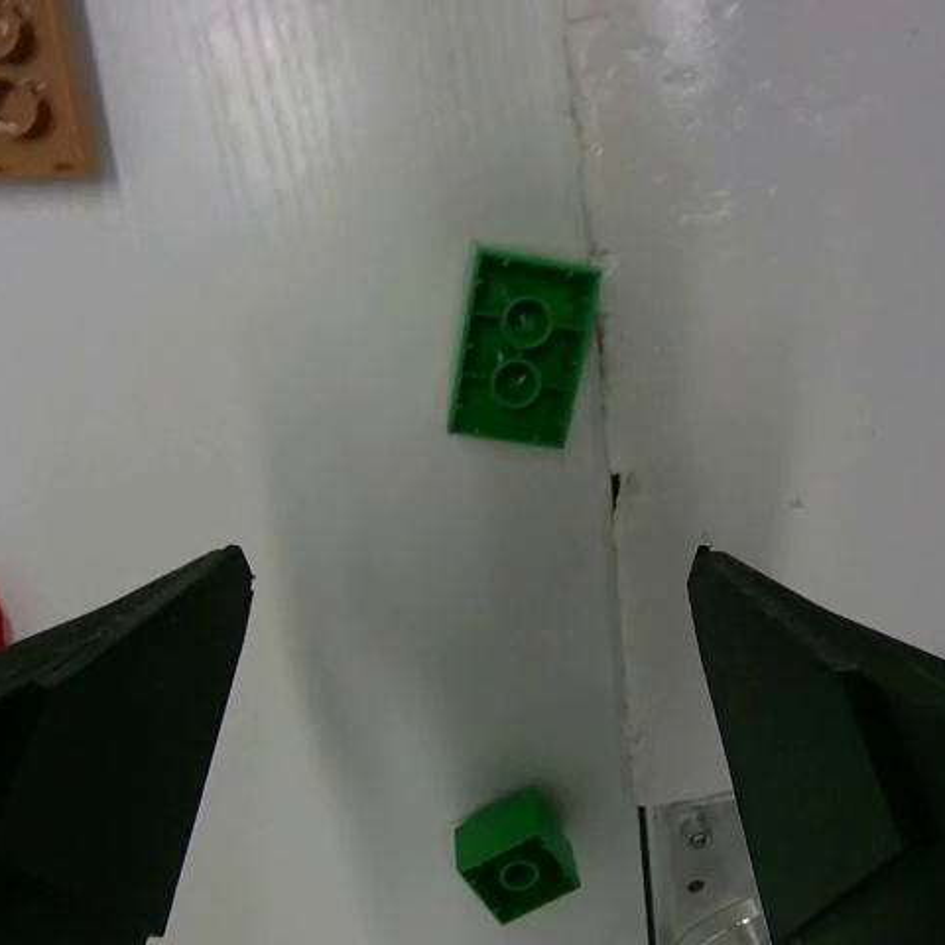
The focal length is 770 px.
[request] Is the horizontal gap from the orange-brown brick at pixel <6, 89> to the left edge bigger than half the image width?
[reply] no
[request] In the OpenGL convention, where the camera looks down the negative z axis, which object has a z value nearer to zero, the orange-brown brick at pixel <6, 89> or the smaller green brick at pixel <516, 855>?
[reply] the orange-brown brick
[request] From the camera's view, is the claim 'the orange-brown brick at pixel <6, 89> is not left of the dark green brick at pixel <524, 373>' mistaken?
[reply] yes
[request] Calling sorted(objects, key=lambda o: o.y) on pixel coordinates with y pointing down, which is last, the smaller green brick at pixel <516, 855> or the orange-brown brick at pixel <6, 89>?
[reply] the smaller green brick
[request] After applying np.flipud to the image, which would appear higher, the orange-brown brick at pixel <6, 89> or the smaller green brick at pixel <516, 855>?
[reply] the smaller green brick
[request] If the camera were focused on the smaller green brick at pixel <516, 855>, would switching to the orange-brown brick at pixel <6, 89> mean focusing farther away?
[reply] no
